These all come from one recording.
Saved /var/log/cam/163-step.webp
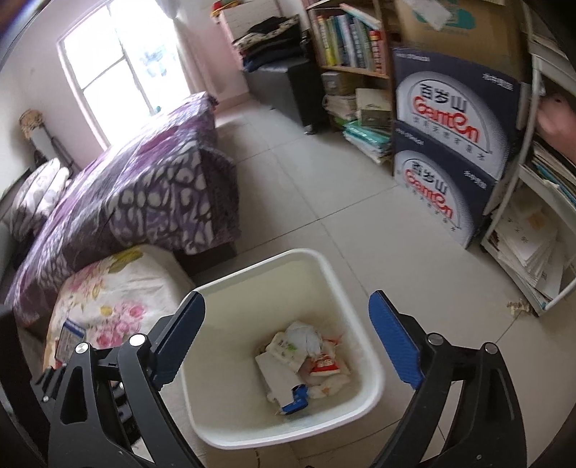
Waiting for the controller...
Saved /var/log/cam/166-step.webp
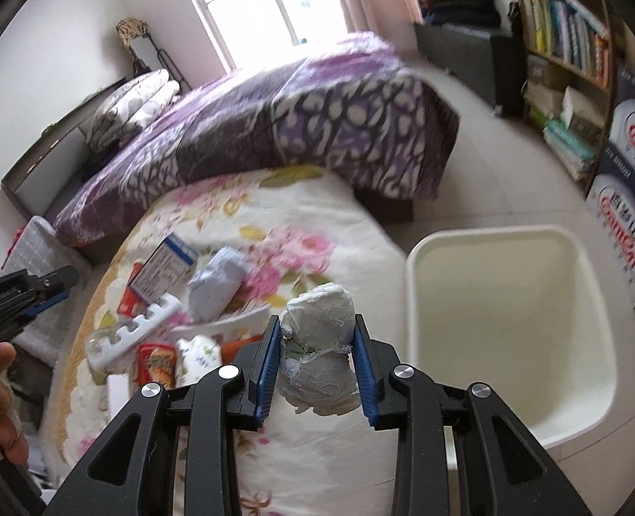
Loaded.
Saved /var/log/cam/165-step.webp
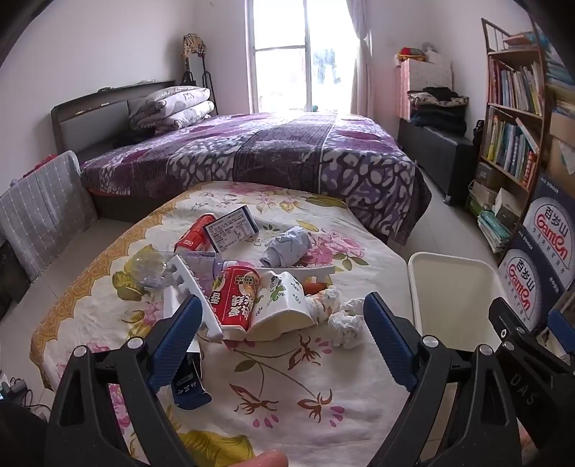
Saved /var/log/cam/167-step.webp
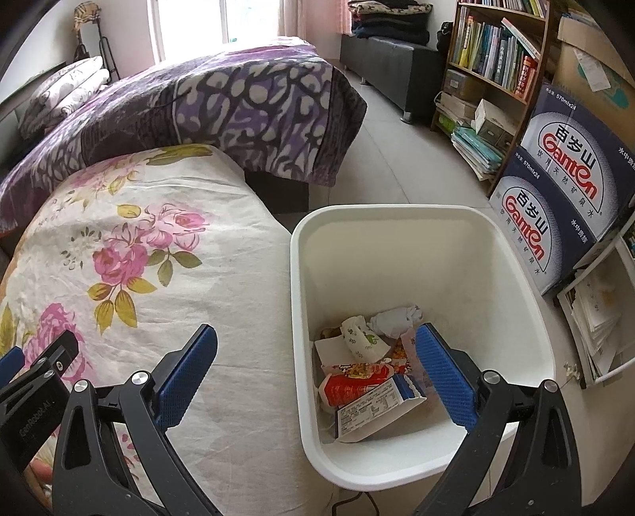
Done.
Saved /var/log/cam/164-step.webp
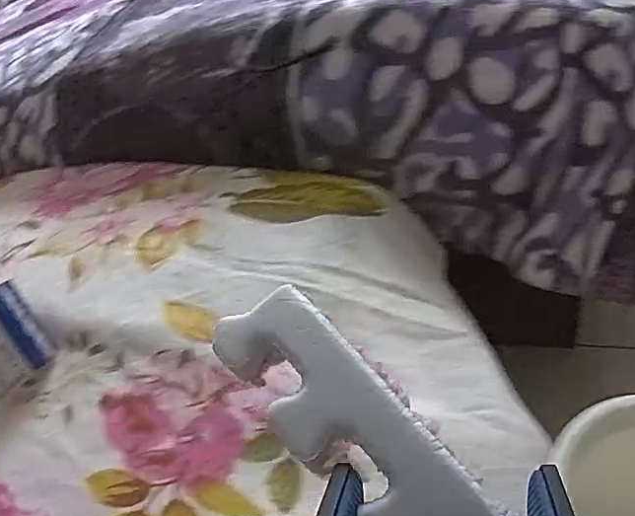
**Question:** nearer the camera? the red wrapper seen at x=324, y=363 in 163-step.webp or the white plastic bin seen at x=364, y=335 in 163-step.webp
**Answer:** the white plastic bin

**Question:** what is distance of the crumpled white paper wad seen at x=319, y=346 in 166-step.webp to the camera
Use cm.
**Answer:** 10.5 centimetres

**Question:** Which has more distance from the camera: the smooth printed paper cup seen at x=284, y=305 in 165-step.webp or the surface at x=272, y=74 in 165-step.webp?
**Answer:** the surface at x=272, y=74 in 165-step.webp

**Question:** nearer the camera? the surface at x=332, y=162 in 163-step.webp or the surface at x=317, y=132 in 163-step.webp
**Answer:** the surface at x=332, y=162 in 163-step.webp

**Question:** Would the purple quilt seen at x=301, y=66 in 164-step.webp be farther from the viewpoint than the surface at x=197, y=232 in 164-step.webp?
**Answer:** yes

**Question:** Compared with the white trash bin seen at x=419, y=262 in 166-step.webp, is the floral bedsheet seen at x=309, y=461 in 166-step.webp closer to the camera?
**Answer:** yes

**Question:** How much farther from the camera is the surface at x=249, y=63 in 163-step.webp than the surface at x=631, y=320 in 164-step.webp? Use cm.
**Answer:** 63.8 centimetres

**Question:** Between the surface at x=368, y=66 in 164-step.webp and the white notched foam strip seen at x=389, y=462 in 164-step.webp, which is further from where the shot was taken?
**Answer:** the surface at x=368, y=66 in 164-step.webp

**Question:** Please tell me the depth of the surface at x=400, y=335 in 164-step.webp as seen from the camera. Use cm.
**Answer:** 31.6 centimetres

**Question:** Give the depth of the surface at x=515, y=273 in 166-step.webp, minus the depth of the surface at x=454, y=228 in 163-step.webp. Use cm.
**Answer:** -26.2 centimetres

